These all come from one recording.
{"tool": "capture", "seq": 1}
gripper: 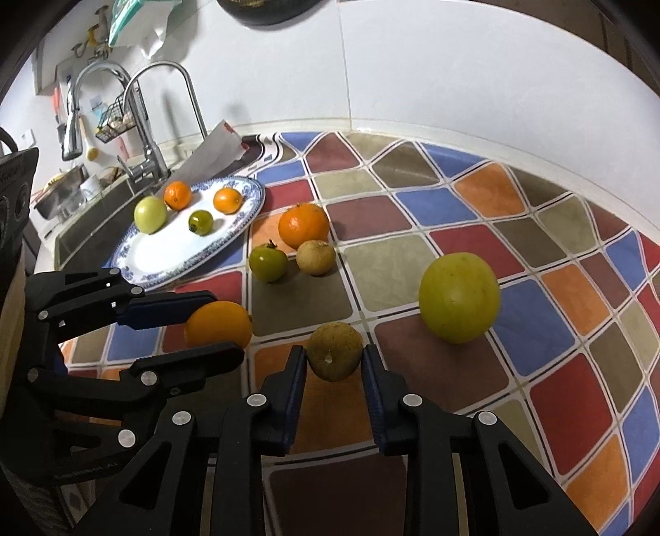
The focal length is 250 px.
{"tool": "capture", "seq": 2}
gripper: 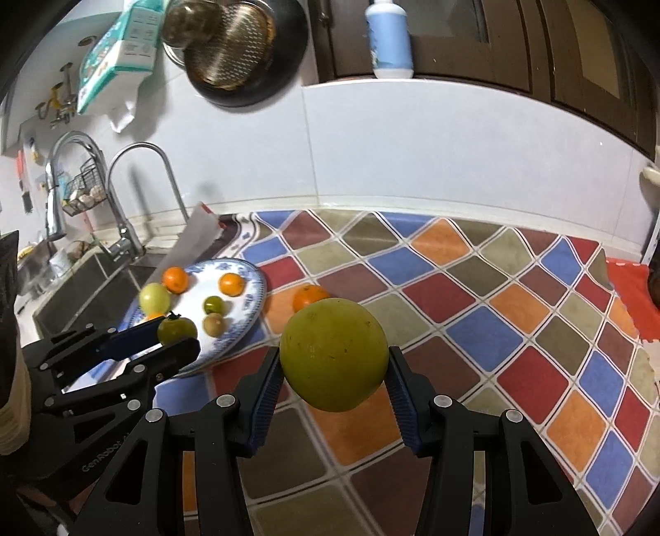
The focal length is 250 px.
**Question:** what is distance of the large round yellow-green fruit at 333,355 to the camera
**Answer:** Approximately 9.5 centimetres.

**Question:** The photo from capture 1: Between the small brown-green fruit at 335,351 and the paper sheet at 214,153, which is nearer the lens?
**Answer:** The small brown-green fruit is nearer.

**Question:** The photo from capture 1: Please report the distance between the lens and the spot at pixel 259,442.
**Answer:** Roughly 6.4 centimetres.

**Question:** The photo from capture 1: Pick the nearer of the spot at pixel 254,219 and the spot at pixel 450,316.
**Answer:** The spot at pixel 450,316 is closer to the camera.

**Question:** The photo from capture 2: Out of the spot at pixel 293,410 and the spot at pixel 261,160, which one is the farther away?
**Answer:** The farther one is the spot at pixel 261,160.

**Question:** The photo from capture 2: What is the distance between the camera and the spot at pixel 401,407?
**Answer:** Estimated at 8.4 centimetres.

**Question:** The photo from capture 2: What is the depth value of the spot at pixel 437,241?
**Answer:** I'd estimate 35.4 centimetres.

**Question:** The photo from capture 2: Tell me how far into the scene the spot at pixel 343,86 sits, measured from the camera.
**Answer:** It's 28.2 centimetres away.

